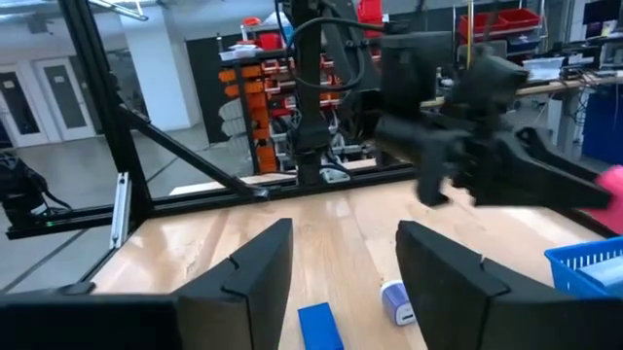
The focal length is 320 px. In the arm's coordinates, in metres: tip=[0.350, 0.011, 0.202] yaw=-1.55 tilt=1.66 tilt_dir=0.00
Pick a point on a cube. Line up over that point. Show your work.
Cube: at (395, 301)
Going straight down, the gripper lands: below the image
Gap right in the image ≈ 0.049 m
Gap up in the image ≈ 0.171 m
Image right, in the arm's axes = (cos(yaw), sin(yaw)) = (cos(-1.55), sin(-1.55)) = (0.021, -1.000)
Image up, in the arm's axes = (-sin(yaw), cos(yaw)) = (1.000, 0.021)
Move = gap right · image right + gap up · image up = 0.049 · (0.021, -1.000) + 0.171 · (1.000, 0.021) = (0.172, -0.045) m
Target = tip + move = (0.350, 0.011) + (0.172, -0.045) = (0.522, -0.034) m
Length of the move = √(0.172² + (-0.045)²) = 0.178 m
Already lined up (within 0.02 m)? 0.178 ≥ 0.02, so no
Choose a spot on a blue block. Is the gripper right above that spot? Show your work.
Blue block: at (316, 326)
Going straight down, the gripper lands: below the image
Gap right in the image ≈ -0.034 m
Gap up in the image ≈ 0.162 m
Image right, in the arm's axes = (cos(yaw), sin(yaw)) = (cos(-1.55), sin(-1.55)) = (0.021, -1.000)
Image up, in the arm's axes = (-sin(yaw), cos(yaw)) = (1.000, 0.021)
Move = gap right · image right + gap up · image up = -0.034 · (0.021, -1.000) + 0.162 · (1.000, 0.021) = (0.161, 0.037) m
Target = tip + move = (0.350, 0.011) + (0.161, 0.037) = (0.511, 0.048) m
Length of the move = √(0.161² + 0.037²) = 0.165 m
Lined up (within 0.02 m)? 0.165 ≥ 0.02, so no
